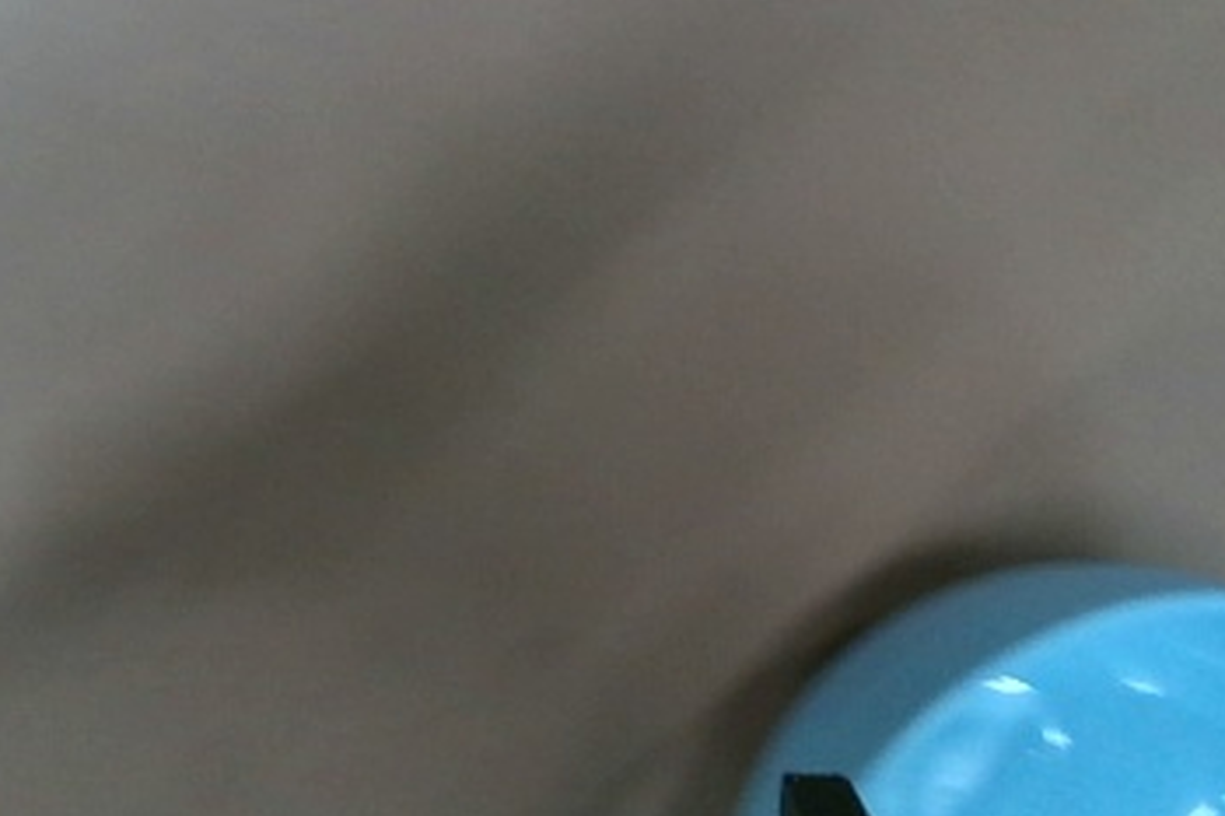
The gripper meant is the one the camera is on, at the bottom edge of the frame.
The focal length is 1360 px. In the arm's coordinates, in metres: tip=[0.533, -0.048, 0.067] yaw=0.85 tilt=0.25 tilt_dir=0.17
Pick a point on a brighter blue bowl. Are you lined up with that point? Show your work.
Brighter blue bowl: at (1146, 775)
Spot straight below the gripper: (322, 531)
Gap right in the picture ~ 0.165 m
Gap up in the picture ~ -0.067 m
Picture right, in the arm's axes = (cos(yaw), sin(yaw)) = (cos(0.85), sin(0.85)) = (0.660, 0.751)
Picture up, in the arm's axes = (-sin(yaw), cos(yaw)) = (-0.751, 0.660)
Move = gap right * picture right + gap up * picture up = 0.165 * (0.660, 0.751) + (-0.067) * (-0.751, 0.660) = (0.159, 0.080) m
Target = tip + move = (0.533, -0.048) + (0.159, 0.080) = (0.692, 0.032) m
Distance to move = sqrt(0.159**2 + 0.080**2) = 0.178 m
Lined up (within 0.02 m)? 0.178 >= 0.02, so no
